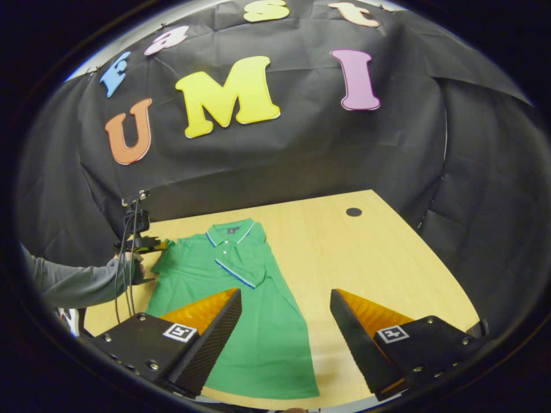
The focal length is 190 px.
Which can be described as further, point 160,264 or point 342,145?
point 342,145

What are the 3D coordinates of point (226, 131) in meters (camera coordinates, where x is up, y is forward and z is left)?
(0.304, 0.590, 0.178)

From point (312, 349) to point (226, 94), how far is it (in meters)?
0.83

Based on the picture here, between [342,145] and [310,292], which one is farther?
[342,145]

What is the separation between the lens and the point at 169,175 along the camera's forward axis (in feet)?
2.19

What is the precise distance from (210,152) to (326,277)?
1.966 feet

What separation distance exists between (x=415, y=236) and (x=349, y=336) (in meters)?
0.48

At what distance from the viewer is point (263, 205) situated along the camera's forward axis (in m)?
0.74

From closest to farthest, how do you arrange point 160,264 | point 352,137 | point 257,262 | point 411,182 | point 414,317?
point 414,317 → point 257,262 → point 160,264 → point 352,137 → point 411,182

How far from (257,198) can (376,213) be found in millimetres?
448

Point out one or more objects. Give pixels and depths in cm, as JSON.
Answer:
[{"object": "shirt", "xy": [257, 338], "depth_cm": 26.6}, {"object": "sleeve", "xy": [167, 259], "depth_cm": 52.1}]

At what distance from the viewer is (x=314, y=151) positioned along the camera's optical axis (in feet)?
2.04

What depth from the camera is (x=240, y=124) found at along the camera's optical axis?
0.58 meters

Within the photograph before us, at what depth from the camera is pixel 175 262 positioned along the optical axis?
0.51 metres

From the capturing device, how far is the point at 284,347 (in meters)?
0.24

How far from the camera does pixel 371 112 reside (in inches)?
20.63

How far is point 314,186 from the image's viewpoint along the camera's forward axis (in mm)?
697

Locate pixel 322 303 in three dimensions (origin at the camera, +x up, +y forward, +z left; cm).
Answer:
(-22.6, 31.8, -9.4)
